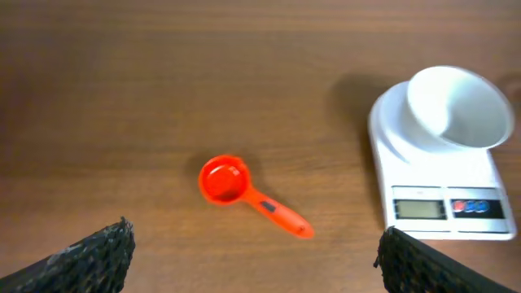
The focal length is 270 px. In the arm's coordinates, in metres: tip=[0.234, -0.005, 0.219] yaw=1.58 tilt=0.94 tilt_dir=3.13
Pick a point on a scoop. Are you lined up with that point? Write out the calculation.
Scoop: at (226, 187)
Going straight down, the gripper lands at: (252, 270)
Gap right in the picture ≈ -0.034 m
Gap up in the picture ≈ 0.093 m
Picture right, in the arm's axes = (cos(yaw), sin(yaw)) = (cos(1.58), sin(1.58)) = (-0.009, 1.000)
Picture up, in the arm's axes = (-sin(yaw), cos(yaw)) = (-1.000, -0.009)
Move = gap right · picture right + gap up · picture up = -0.034 · (-0.009, 1.000) + 0.093 · (-1.000, -0.009) = (-0.093, -0.035) m
Target = tip + move = (0.234, -0.005) + (-0.093, -0.035) = (0.141, -0.040) m
Length of the move = √((-0.093)² + (-0.035)²) = 0.099 m
Lined up (within 0.02 m)? 0.099 ≥ 0.02, so no
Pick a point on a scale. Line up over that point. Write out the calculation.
Scale: at (445, 199)
Going straight down, the gripper lands at: (252, 270)
Gap right in the picture ≈ 0.239 m
Gap up in the picture ≈ 0.081 m
Picture right, in the arm's axes = (cos(yaw), sin(yaw)) = (cos(1.58), sin(1.58)) = (-0.009, 1.000)
Picture up, in the arm's axes = (-sin(yaw), cos(yaw)) = (-1.000, -0.009)
Move = gap right · picture right + gap up · picture up = 0.239 · (-0.009, 1.000) + 0.081 · (-1.000, -0.009) = (-0.083, 0.238) m
Target = tip + move = (0.234, -0.005) + (-0.083, 0.238) = (0.151, 0.233) m
Length of the move = √((-0.083)² + 0.238²) = 0.252 m
Lined up before the move (within 0.02 m)? 0.252 ≥ 0.02, so no
